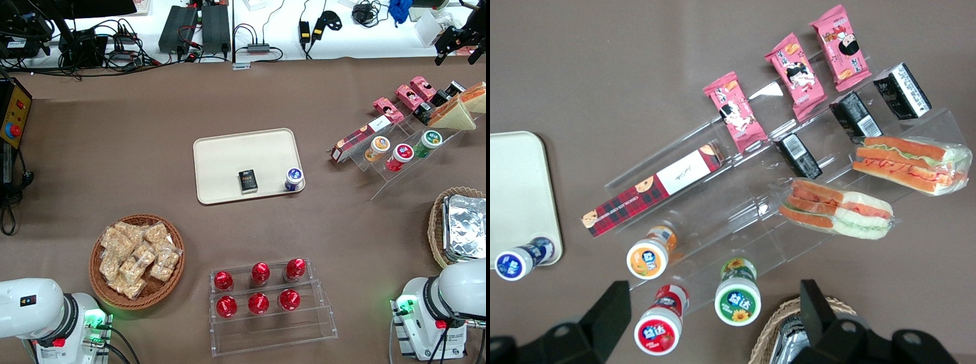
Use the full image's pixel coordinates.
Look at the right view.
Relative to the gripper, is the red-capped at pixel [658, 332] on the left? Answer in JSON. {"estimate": true}
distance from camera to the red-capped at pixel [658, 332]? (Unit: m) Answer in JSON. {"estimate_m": 0.350}
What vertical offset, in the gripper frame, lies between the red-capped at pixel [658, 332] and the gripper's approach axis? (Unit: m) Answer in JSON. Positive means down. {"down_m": 0.152}
